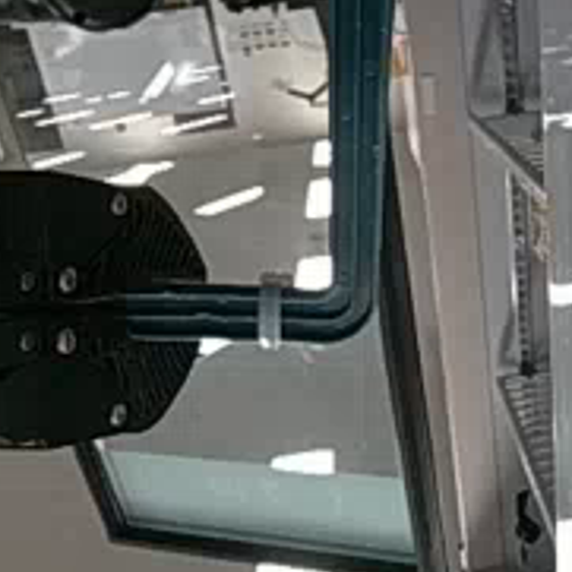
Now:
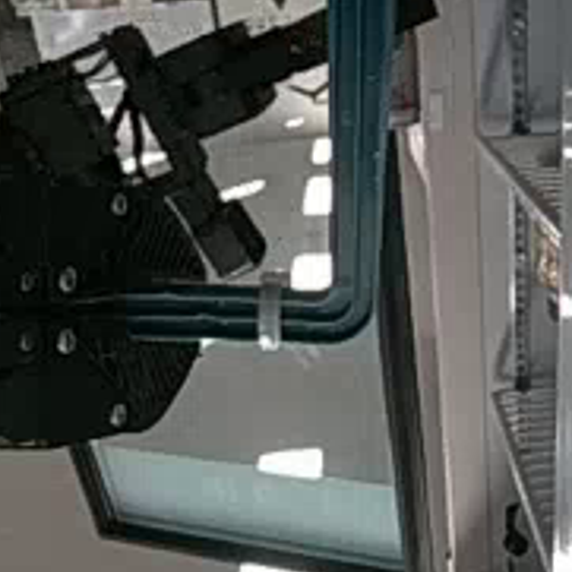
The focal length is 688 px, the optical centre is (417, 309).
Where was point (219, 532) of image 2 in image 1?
[232, 532]
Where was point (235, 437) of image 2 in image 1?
[245, 438]
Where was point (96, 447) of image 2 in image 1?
[103, 450]
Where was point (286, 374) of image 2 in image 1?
[288, 374]
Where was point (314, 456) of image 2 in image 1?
[326, 455]
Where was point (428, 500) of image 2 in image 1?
[438, 492]
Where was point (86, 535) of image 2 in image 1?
[99, 541]
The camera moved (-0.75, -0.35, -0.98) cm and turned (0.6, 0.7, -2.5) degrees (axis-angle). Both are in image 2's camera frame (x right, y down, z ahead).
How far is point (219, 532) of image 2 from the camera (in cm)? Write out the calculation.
Match in image 1: (232, 532)
Lens distortion: small
With the camera's turn undone = (232, 532) rotated by (-0.6, -0.7, 2.5) degrees = (213, 532)
Parallax in x = 213 - 219 = -6 px, too small to triangulate
Estimated depth ≈ 100.9 cm
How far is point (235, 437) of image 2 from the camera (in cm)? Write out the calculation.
Match in image 1: (245, 438)
Lens distortion: small
With the camera's turn undone = (245, 438) rotated by (-0.6, -0.7, 2.5) degrees = (230, 438)
Parallax in x = 230 - 235 = -5 px, too small to triangulate
Estimated depth ≈ 93.4 cm
